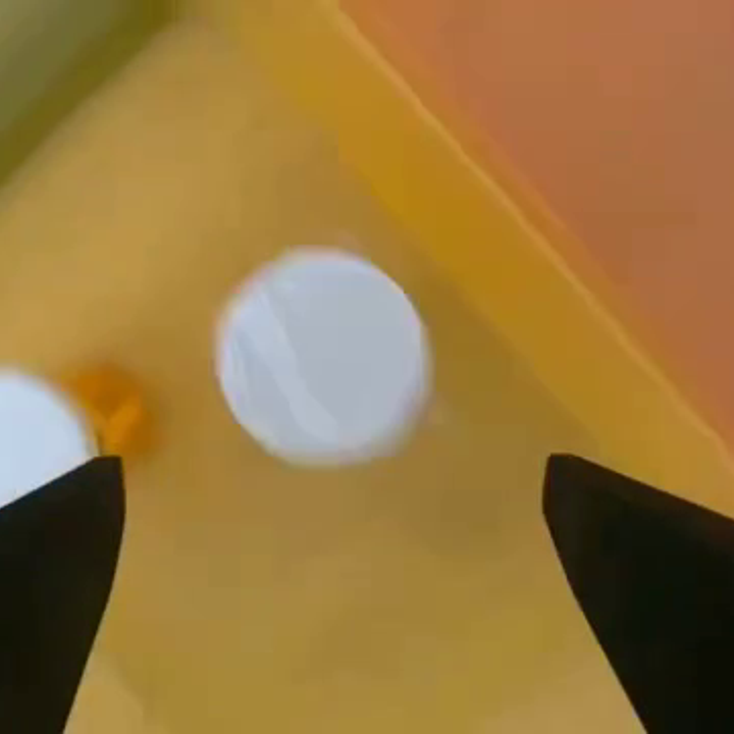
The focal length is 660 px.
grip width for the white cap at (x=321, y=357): 4.5 cm
